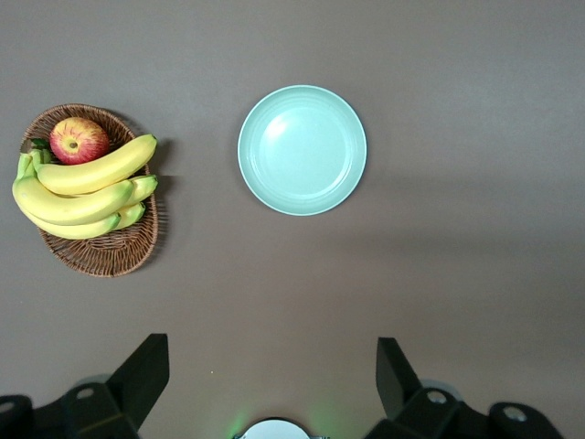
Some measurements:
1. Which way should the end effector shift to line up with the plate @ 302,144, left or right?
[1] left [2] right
[2]
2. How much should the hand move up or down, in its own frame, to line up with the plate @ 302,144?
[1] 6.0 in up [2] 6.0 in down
[1]
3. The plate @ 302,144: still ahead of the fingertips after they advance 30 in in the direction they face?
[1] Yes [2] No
[2]
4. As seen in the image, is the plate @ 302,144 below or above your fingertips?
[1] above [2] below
[1]
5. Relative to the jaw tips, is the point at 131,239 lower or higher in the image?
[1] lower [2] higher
[2]
